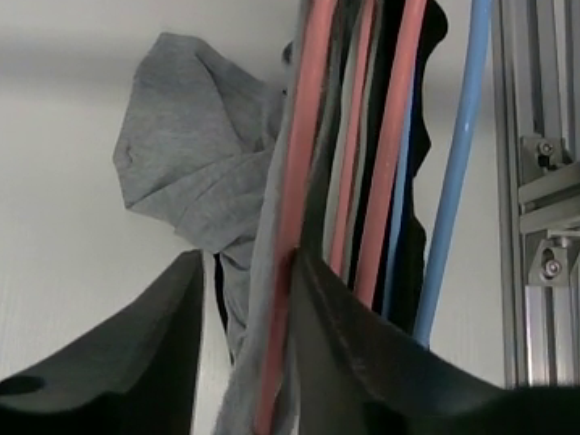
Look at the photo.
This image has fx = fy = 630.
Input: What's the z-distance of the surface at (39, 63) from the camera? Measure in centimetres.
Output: About 53.7 cm
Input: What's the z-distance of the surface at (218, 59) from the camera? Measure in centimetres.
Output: About 54.7 cm
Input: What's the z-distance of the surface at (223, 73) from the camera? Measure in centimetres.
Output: About 54.2 cm
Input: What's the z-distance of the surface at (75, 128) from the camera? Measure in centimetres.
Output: About 53.1 cm
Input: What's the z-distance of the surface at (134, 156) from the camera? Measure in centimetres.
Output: About 52.5 cm
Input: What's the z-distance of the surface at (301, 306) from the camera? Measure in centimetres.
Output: About 12.3 cm
